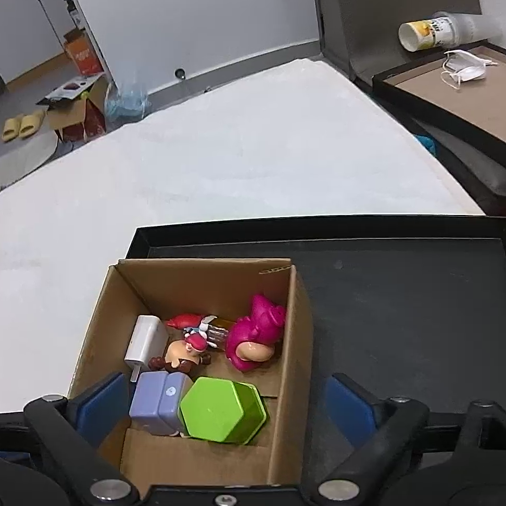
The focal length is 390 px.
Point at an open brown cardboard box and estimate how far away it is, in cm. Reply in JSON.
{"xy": [301, 337], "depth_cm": 27.4}
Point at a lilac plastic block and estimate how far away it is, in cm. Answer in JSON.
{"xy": [158, 402], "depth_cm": 29.6}
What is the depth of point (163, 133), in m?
0.59
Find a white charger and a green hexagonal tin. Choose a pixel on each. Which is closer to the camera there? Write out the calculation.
White charger: pixel (145, 342), depth ≈ 33.3 cm
Green hexagonal tin: pixel (220, 410), depth ≈ 27.4 cm
Compare the depths: 27.4 < 33.3
Answer: green hexagonal tin
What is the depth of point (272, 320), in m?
0.30
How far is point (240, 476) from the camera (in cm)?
28.5
